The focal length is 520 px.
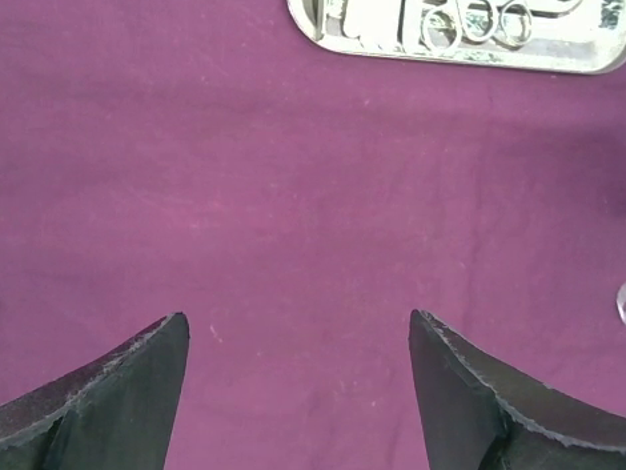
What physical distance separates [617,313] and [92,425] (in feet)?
1.363

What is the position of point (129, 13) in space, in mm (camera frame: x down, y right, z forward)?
(-119, -99, 280)

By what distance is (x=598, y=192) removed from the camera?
0.372m

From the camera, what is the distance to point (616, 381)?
40.8 centimetres

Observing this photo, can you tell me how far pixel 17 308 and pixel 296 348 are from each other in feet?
0.542

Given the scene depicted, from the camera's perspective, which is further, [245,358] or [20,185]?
[245,358]

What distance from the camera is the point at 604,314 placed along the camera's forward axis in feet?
1.290

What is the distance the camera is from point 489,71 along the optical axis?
33.4 cm

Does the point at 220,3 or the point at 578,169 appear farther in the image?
the point at 578,169

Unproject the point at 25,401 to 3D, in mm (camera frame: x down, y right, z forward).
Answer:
(28, -48, 87)

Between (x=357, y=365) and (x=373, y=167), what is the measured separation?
134 millimetres

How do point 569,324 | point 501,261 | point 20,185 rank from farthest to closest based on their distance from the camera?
1. point 569,324
2. point 501,261
3. point 20,185

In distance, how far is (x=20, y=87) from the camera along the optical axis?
0.904 feet

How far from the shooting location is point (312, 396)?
13.72 inches

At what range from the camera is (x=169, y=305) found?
0.316 m

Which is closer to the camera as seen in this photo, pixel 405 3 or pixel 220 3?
pixel 220 3

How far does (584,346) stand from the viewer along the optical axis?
0.394 meters

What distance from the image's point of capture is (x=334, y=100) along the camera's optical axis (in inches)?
12.39

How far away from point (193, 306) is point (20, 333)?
97 millimetres

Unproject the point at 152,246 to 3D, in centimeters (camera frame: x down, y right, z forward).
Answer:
(0.7, -9.4, 30.7)

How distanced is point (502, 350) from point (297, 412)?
0.156 meters

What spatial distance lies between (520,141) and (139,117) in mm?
245

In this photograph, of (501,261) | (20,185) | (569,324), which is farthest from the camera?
(569,324)
